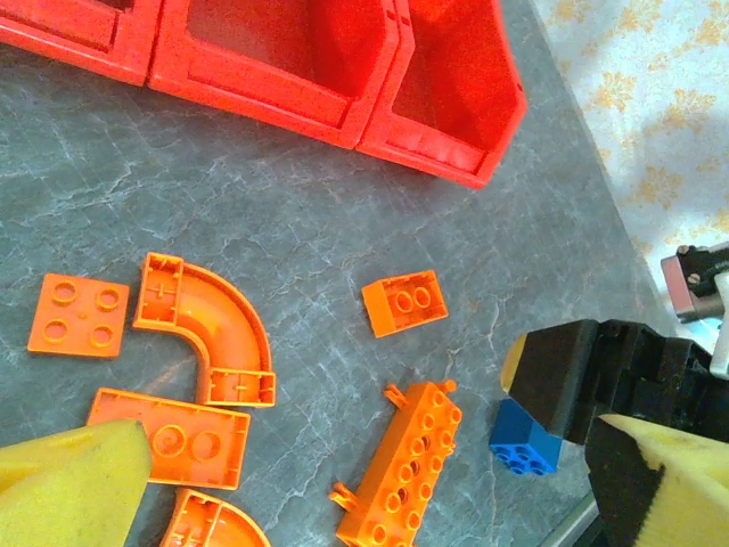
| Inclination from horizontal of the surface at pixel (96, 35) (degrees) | 51 |
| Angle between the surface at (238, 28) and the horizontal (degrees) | 1 |
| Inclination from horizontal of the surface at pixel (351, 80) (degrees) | 88 |
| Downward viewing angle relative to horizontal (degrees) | 49 |
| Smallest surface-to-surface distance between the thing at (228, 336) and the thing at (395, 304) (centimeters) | 7.2 |
